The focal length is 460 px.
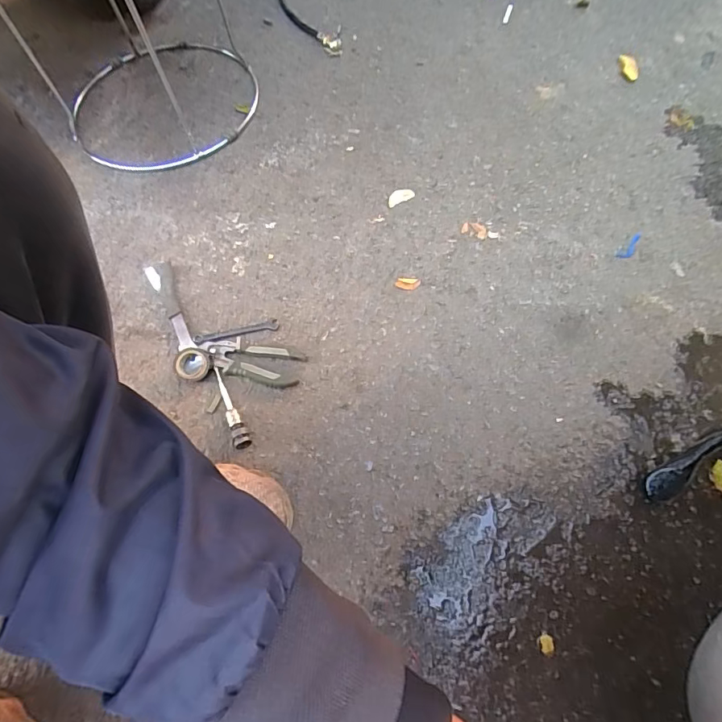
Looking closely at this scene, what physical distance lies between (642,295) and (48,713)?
0.863 meters

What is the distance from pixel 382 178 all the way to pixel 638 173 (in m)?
0.407

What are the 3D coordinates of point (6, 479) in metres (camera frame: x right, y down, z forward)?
(-0.122, 0.041, 0.159)

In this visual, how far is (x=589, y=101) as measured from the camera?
813mm

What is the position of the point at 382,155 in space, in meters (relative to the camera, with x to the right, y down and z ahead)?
(0.036, -0.346, 0.783)

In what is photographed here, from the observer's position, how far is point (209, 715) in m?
0.192

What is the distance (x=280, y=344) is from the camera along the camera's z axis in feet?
2.112

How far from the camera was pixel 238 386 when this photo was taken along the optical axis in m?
0.622

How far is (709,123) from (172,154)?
902 mm

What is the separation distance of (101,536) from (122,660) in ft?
0.197

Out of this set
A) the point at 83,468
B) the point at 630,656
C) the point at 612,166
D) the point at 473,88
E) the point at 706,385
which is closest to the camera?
the point at 83,468

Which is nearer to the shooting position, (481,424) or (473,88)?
(481,424)

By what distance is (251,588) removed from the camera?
0.655ft

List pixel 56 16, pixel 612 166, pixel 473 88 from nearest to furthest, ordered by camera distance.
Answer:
pixel 612 166 < pixel 473 88 < pixel 56 16

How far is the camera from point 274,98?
841 millimetres

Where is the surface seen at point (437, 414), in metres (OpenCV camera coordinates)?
(0.099, 0.069, 0.594)

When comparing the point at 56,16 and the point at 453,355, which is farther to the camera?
the point at 56,16

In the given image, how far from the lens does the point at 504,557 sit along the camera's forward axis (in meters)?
0.521

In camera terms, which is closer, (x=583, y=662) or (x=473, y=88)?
(x=583, y=662)

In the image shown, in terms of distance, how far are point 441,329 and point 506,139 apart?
391 millimetres

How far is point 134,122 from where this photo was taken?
827mm

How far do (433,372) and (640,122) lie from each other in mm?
592

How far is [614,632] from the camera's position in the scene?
0.483m
